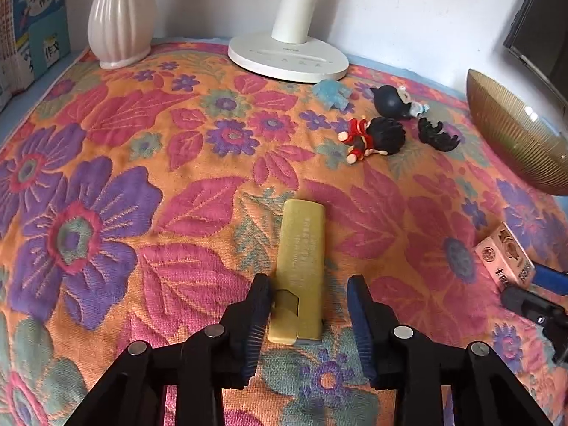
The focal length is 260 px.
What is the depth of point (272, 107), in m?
0.220
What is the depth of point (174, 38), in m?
0.290
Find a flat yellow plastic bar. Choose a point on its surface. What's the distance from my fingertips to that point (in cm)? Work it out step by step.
Where the fingertips would meet: pixel (306, 282), depth ≈ 13.1 cm
Flat yellow plastic bar: pixel (301, 267), depth ≈ 12.7 cm
Ahead = object depth - fingertip depth = 12.7 - 13.1 = -0.4 cm
Right of the fingertips ≈ -0.2 cm
Down from the fingertips ≈ -0.9 cm
Distance = sqrt(ahead^2 + right^2 + down^2) = sqrt((-0.4)^2 + (-0.2)^2 + (-0.9)^2) = 1.0 cm
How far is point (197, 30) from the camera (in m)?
0.330
